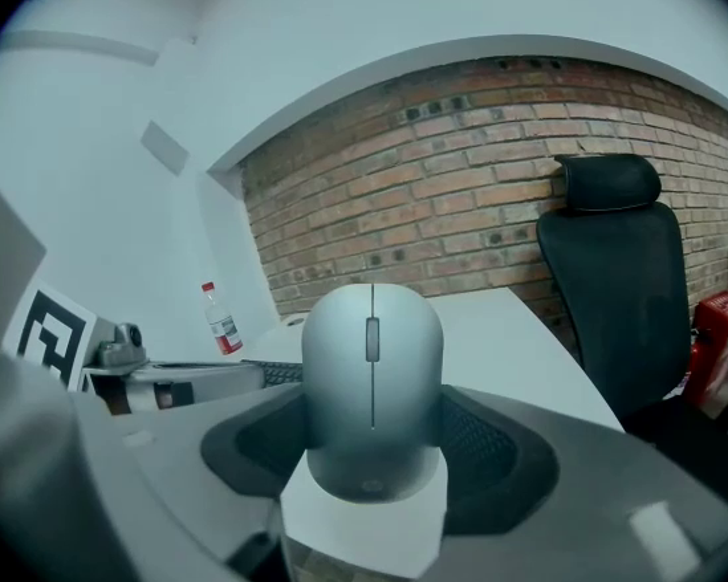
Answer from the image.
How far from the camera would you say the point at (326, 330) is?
0.080 m

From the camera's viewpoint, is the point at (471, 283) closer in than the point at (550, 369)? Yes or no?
No

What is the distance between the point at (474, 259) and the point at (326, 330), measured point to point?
0.568 m

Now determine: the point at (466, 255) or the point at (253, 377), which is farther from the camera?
The point at (466, 255)

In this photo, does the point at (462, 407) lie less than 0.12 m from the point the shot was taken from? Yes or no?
Yes

